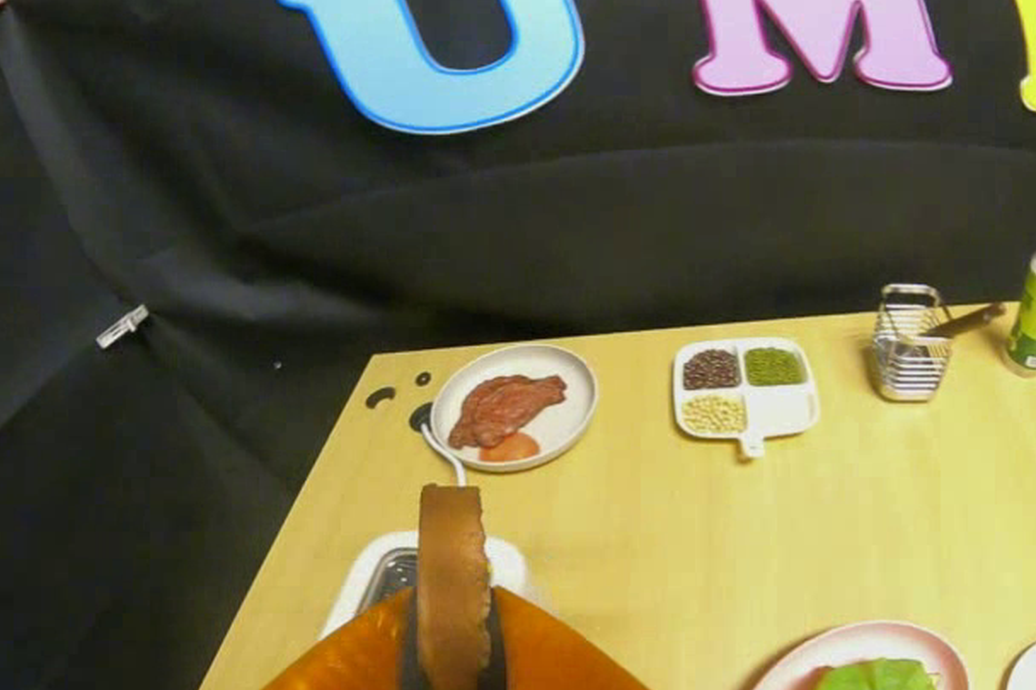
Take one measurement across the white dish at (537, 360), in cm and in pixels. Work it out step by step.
Physical size: about 19.6 cm
Edge pixels: (431, 408), (593, 408)
Apparent size = 593 - 431 = 162 px
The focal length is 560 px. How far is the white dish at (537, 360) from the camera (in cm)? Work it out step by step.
Depth = focal length * physical size / apparent size = 560 * 19.6 / 162 = 67.8 cm
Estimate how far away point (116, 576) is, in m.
0.671
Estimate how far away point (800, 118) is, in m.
0.478
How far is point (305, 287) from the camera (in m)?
0.810
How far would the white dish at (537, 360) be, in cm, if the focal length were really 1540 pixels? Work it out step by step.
Depth = focal length * physical size / apparent size = 1540 * 19.6 / 162 = 186.3 cm
